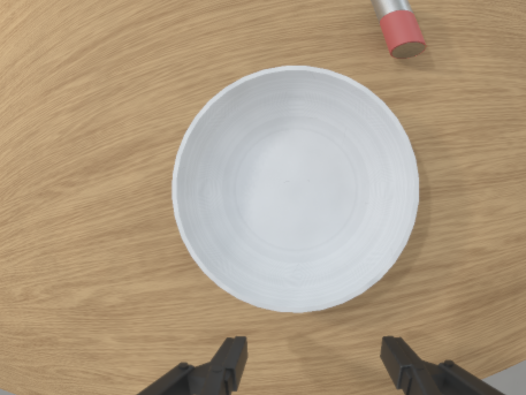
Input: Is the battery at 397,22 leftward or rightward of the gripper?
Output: right
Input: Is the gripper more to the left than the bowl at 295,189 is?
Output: Nope.
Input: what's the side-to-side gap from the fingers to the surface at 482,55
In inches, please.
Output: right: 5
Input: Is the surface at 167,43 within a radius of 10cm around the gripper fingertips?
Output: Nope.
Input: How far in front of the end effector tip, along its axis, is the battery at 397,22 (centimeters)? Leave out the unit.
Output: 2
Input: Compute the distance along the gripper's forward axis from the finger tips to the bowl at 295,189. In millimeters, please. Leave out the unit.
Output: 42
